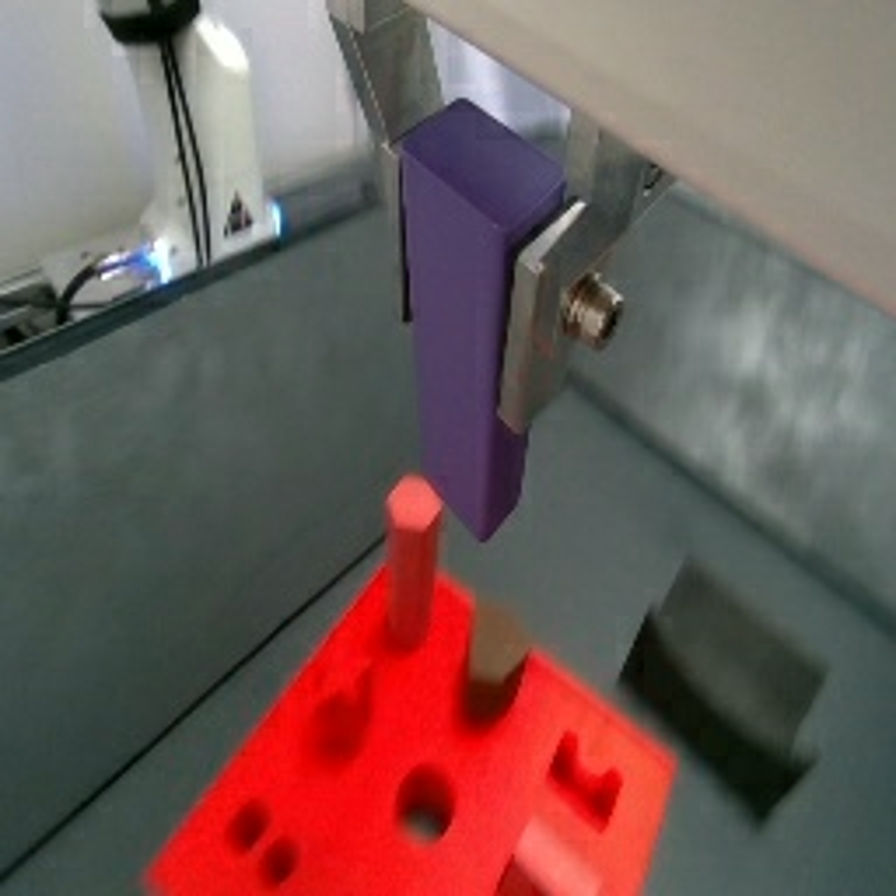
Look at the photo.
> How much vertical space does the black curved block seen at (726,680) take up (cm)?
6.5 cm.
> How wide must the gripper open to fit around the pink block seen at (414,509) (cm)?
2.6 cm.
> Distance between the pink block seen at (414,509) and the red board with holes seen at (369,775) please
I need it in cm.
12.8 cm.
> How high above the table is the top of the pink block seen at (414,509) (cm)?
15.0 cm.
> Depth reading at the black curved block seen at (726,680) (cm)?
44.5 cm.
